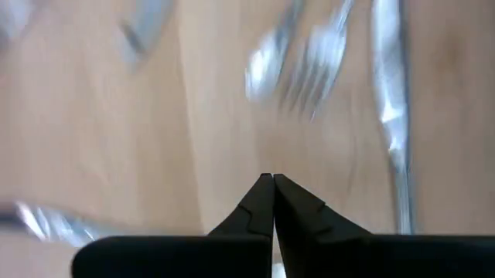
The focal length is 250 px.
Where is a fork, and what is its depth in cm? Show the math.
Position in the image: (315, 72)
Opposite edges: (300, 47), (340, 63)
Apparent size = √((340 − 300)² + (63 − 47)²) = 43 px
Physical size ≈ 3.0 cm
Depth = focal length × physical size ÷ apparent size = 250 × 3.0 ÷ 43 = 17.4 cm
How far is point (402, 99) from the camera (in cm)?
17.0
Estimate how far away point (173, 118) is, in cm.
19.1
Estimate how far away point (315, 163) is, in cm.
17.7
